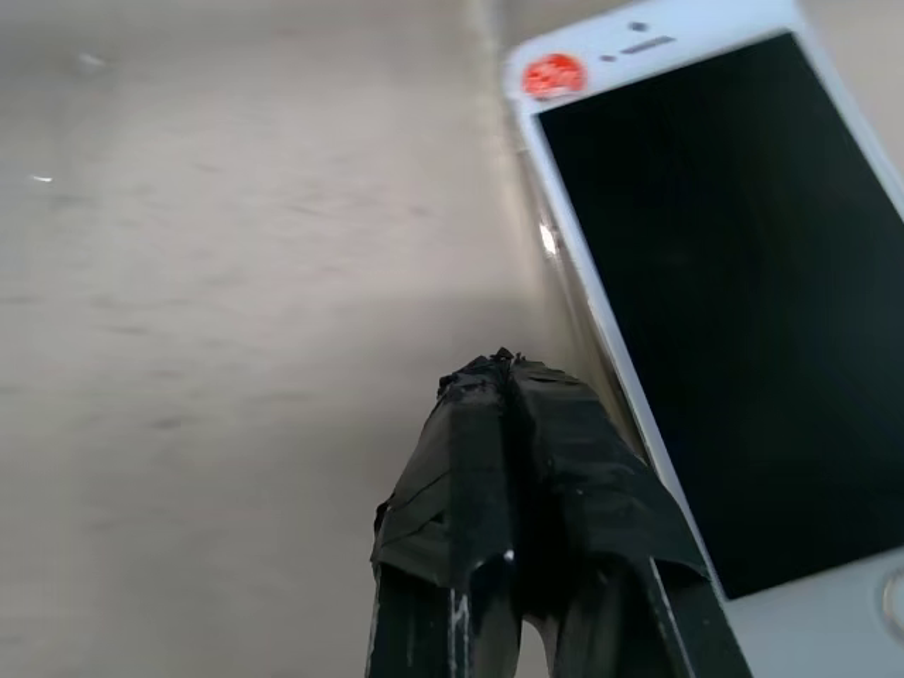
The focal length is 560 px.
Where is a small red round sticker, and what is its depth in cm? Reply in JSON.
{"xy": [554, 74], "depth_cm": 11.1}
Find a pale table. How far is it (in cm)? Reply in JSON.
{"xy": [213, 283], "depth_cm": 10.8}
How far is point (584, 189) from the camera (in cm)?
10.5
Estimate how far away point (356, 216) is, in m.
0.110
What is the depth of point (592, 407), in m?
0.075
